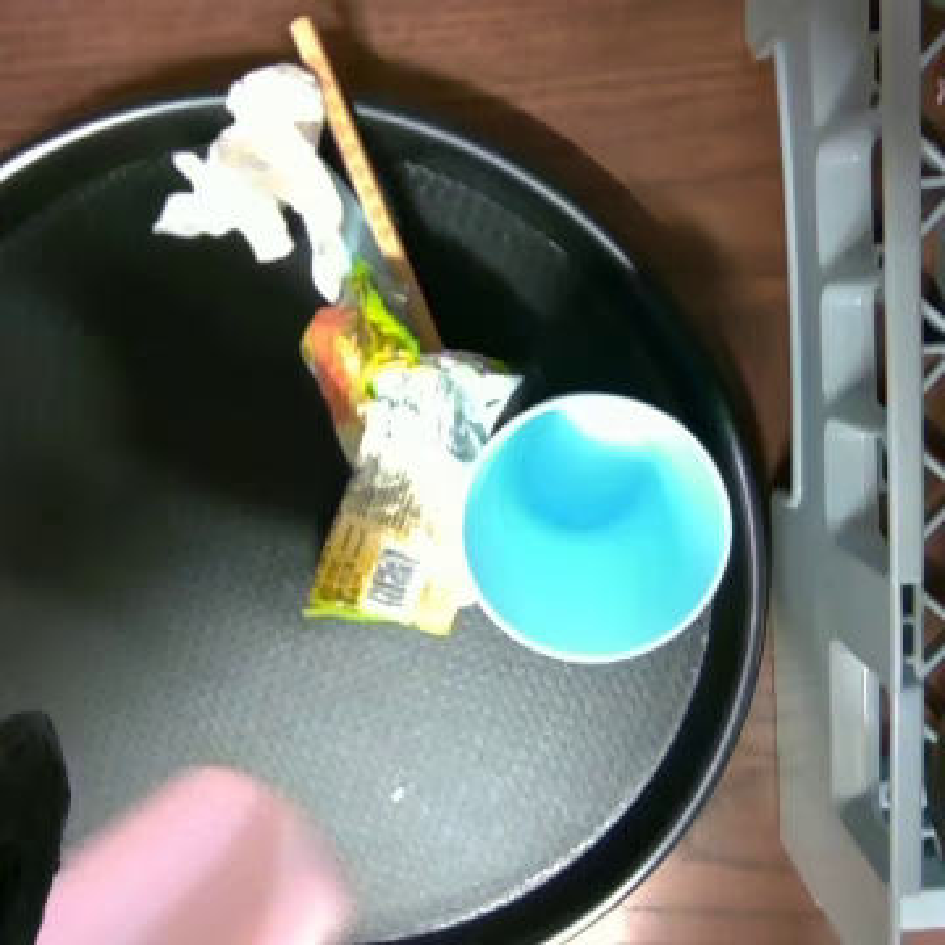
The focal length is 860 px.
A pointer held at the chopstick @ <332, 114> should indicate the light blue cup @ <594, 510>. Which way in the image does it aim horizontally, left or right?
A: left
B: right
B

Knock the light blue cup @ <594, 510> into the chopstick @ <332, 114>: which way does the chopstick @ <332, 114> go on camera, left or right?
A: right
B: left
B

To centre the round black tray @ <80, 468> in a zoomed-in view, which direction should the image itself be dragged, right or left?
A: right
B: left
A

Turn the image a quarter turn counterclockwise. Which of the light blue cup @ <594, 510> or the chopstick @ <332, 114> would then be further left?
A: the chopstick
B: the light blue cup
A

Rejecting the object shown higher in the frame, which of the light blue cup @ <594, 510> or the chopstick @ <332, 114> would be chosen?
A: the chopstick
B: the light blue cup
B

